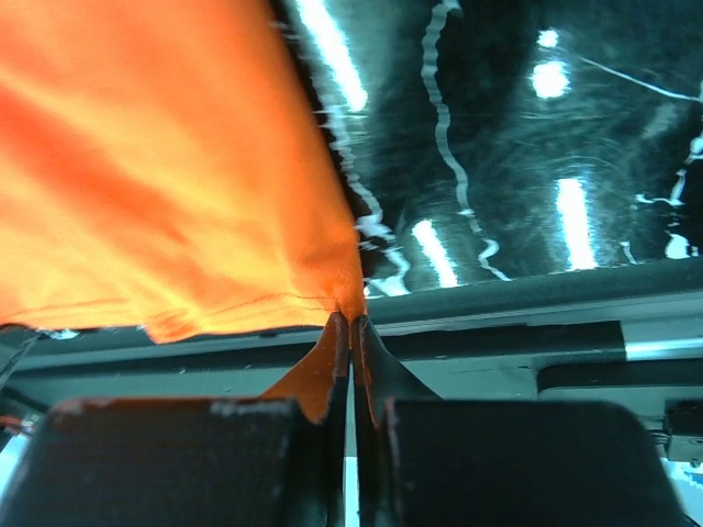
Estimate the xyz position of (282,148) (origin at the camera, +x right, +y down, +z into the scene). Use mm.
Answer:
(-19, -31, 113)

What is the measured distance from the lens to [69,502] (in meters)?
0.029

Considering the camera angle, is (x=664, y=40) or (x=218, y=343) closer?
(x=664, y=40)

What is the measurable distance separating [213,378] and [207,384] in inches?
0.57

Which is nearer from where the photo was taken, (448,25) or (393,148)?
(448,25)

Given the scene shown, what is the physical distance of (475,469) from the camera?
31 mm

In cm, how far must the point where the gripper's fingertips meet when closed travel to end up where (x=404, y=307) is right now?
4.1

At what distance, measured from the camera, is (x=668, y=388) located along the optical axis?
15.0cm

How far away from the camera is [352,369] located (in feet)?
0.325

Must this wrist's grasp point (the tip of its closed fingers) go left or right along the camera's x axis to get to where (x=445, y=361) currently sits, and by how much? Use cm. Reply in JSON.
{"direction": "right", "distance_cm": 4.0}

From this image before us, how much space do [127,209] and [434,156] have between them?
10.2 cm

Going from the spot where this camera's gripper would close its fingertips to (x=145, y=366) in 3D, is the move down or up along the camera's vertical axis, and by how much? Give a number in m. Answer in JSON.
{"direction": "down", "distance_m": 0.042}

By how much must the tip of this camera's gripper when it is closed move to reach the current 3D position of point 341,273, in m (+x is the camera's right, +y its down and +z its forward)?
(-0.003, -0.017, -0.008)

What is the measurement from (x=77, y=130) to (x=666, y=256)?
0.562 feet

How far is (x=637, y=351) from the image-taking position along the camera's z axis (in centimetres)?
15.3

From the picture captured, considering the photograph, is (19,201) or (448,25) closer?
(448,25)

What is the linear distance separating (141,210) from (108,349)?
17.4 centimetres

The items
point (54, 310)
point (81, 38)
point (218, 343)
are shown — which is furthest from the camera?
point (218, 343)

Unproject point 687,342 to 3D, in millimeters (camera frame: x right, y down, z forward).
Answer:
(114, 25, 146)

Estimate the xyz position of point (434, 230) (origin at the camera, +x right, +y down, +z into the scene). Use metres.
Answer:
(0.023, -0.011, 0.129)

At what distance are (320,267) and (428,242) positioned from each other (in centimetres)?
3.6

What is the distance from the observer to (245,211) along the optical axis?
5.19 inches

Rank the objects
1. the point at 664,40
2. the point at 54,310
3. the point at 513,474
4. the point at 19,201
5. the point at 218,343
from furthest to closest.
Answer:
1. the point at 218,343
2. the point at 54,310
3. the point at 19,201
4. the point at 664,40
5. the point at 513,474

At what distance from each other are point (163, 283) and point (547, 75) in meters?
0.139

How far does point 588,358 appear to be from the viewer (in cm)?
16.0

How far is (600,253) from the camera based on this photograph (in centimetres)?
12.2

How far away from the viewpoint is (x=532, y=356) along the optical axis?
0.550 ft
